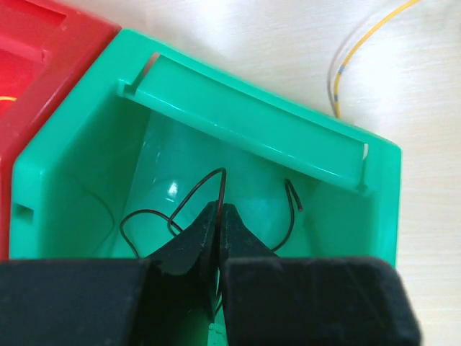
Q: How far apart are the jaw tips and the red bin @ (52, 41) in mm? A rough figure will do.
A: 100
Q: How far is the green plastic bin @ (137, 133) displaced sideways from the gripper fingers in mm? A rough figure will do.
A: 40 to the left
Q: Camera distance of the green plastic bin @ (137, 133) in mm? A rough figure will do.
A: 137
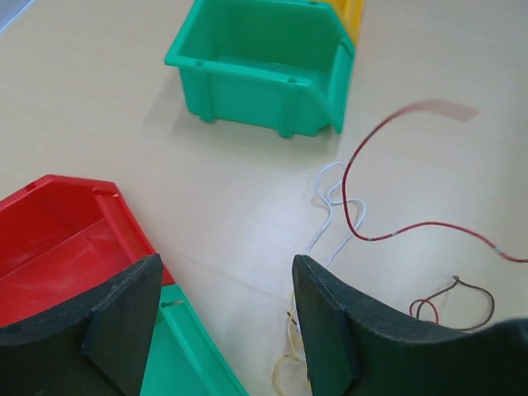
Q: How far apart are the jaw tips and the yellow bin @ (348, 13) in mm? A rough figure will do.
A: 382
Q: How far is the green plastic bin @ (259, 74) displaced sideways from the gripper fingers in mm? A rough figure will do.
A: 24 to the right
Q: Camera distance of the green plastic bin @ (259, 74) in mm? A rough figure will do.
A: 319
